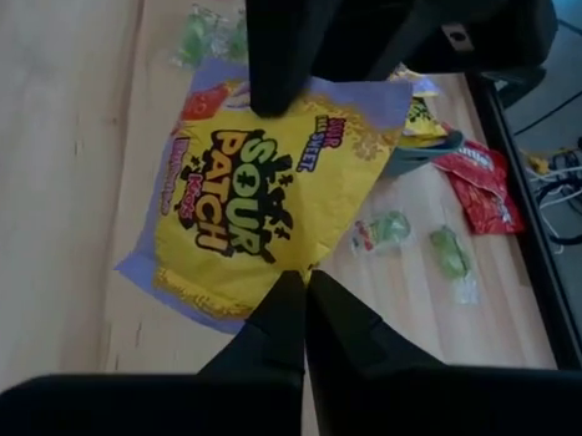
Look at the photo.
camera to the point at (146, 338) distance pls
The point at (146, 338) lies at roughly 23.2 cm from the camera.
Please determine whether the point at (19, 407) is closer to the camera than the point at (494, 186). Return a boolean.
True
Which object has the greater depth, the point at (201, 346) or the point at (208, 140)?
As for the point at (201, 346) and the point at (208, 140), the farther away is the point at (201, 346).
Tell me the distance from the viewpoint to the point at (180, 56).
From the lens, the point at (180, 56) is about 32.7 cm away.
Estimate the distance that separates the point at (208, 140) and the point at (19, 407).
The real-world distance between the point at (208, 140) and the point at (19, 407) is approximately 9.2 cm.
